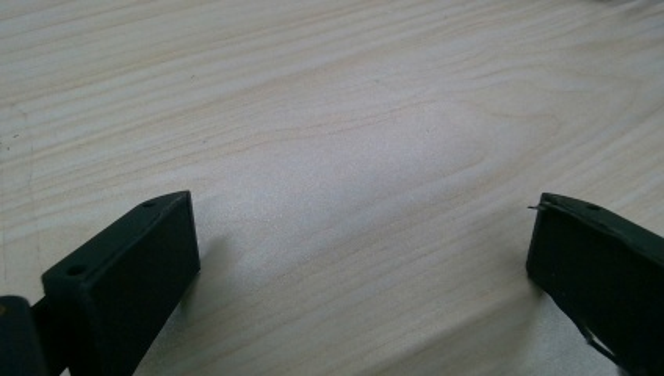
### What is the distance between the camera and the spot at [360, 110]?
127 mm

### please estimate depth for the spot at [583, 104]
128 mm

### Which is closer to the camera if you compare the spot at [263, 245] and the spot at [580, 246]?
The spot at [580, 246]

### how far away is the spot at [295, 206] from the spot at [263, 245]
16 mm

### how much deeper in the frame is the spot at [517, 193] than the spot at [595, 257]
47 mm

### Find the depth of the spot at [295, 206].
111 mm

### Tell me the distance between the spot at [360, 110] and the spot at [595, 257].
85 mm

